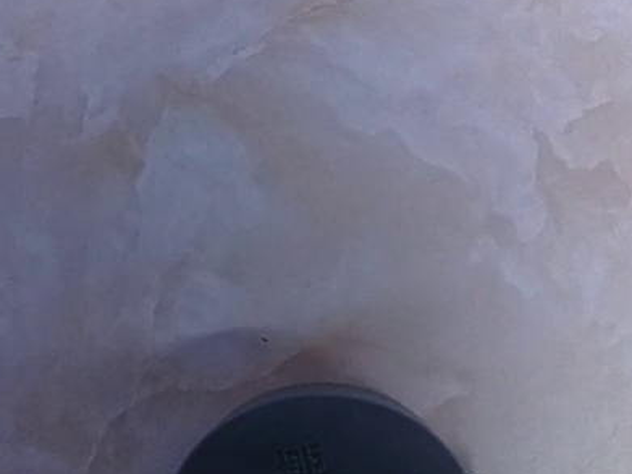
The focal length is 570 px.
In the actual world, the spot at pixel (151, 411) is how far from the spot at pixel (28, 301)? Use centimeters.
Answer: approximately 3.4 cm
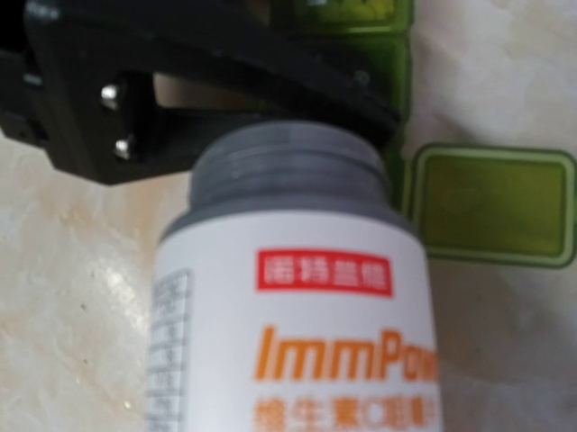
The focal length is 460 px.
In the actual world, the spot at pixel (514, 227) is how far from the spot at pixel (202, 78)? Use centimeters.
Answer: approximately 7.8 cm
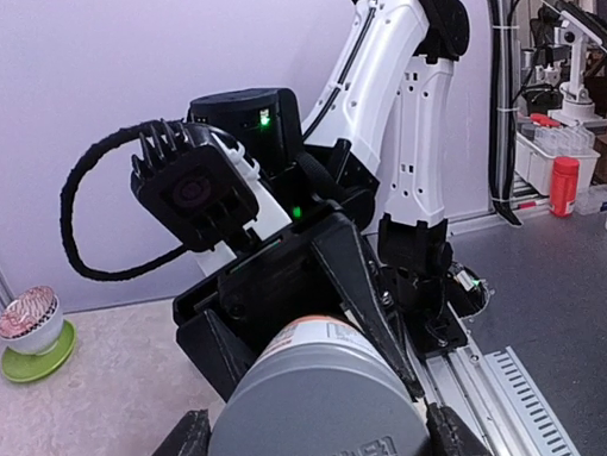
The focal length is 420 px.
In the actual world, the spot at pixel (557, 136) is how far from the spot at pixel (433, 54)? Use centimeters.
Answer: approximately 51.8 cm
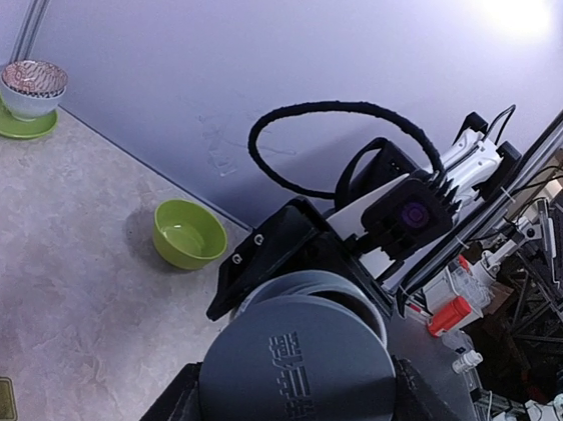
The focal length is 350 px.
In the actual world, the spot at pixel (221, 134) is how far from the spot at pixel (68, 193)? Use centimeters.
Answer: approximately 31.2 cm
